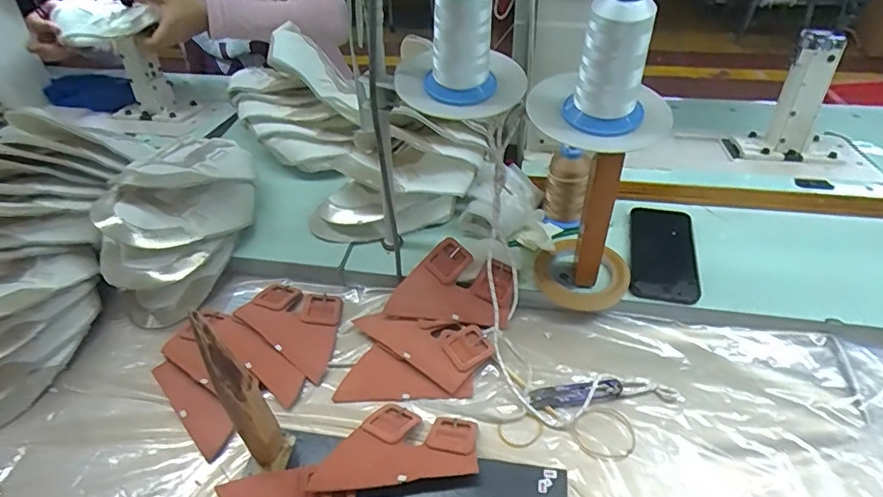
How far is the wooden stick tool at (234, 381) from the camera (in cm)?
44.1
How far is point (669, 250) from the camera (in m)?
0.665
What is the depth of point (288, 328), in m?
0.627
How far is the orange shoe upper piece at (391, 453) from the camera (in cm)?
50.4
